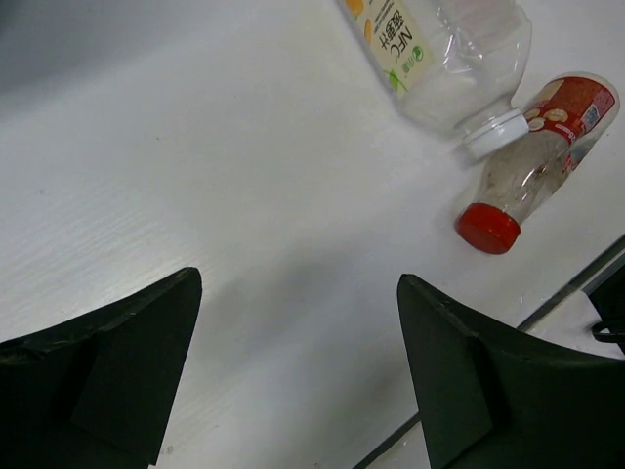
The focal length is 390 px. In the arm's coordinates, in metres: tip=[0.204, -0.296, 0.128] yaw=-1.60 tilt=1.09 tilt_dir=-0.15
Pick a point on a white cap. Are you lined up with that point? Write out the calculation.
White cap: at (504, 129)
Going straight down, the gripper lands at: (265, 294)
Offset right in the picture: about 0.145 m
Offset up in the picture: about 0.106 m
Picture right, in the arm's axes = (cos(yaw), sin(yaw)) = (cos(-1.60), sin(-1.60)) = (-0.029, -1.000)
Picture up, in the arm's axes = (-sin(yaw), cos(yaw)) = (1.000, -0.029)
Move = offset right * picture right + offset up * picture up = 0.145 * (-0.029, -1.000) + 0.106 * (1.000, -0.029) = (0.102, -0.148) m
New position = tip + move = (0.204, -0.296) + (0.102, -0.148) = (0.306, -0.444) m
Length of the move = sqrt(0.102^2 + (-0.148)^2) = 0.180 m
Lined up (within 0.02 m)? 0.180 >= 0.02, so no
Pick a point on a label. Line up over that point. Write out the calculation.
Label: at (400, 48)
Going straight down, the gripper lands at: (265, 294)
Offset right in the picture: about 0.079 m
Offset up in the picture: about 0.163 m
Picture right, in the arm's axes = (cos(yaw), sin(yaw)) = (cos(-1.60), sin(-1.60)) = (-0.029, -1.000)
Picture up, in the arm's axes = (-sin(yaw), cos(yaw)) = (1.000, -0.029)
Move = offset right * picture right + offset up * picture up = 0.079 * (-0.029, -1.000) + 0.163 * (1.000, -0.029) = (0.161, -0.084) m
New position = tip + move = (0.204, -0.296) + (0.161, -0.084) = (0.365, -0.380) m
Length of the move = sqrt(0.161^2 + (-0.084)^2) = 0.182 m
Lined up before moving (within 0.02 m)? 0.182 >= 0.02, so no
